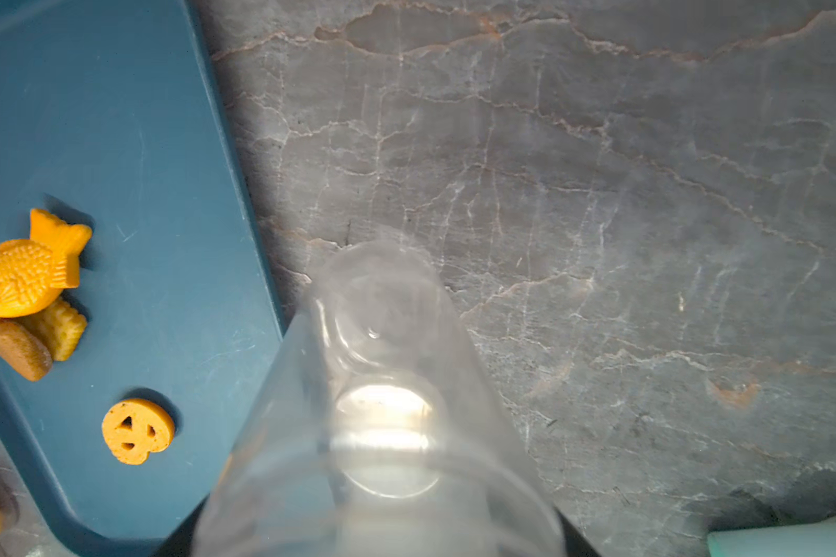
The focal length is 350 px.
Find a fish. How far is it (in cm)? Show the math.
Pixel: (21, 280)
Endpoints: (7, 241), (61, 290)
Size in pixels = √((61 − 7)² + (290 − 241)²) = 73 px
True size ≈ 3.6 cm
Distance from the camera = focal length × true size / size in pixels = 350 × 3.6 / 73 = 17.3 cm
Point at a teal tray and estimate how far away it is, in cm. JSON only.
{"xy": [46, 97], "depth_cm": 17.3}
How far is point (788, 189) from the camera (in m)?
0.132
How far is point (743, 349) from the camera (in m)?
0.150
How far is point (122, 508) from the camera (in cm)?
24.8
